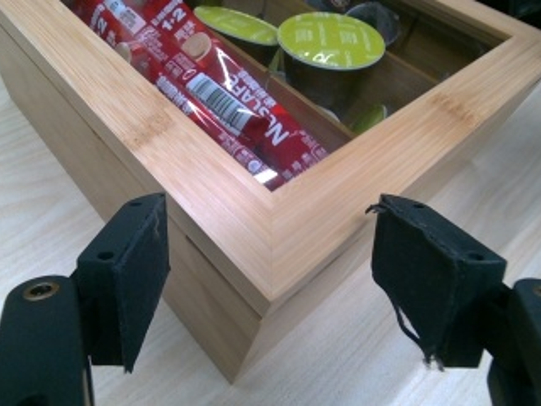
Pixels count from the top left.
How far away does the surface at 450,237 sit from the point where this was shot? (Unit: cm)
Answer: 7.4 centimeters
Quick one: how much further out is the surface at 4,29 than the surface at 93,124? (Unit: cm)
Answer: 3.3 centimeters
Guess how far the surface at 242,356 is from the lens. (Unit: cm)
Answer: 12.2 centimeters
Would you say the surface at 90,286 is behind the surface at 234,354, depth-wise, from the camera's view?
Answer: no
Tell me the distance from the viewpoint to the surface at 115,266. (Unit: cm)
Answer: 6.5 centimeters
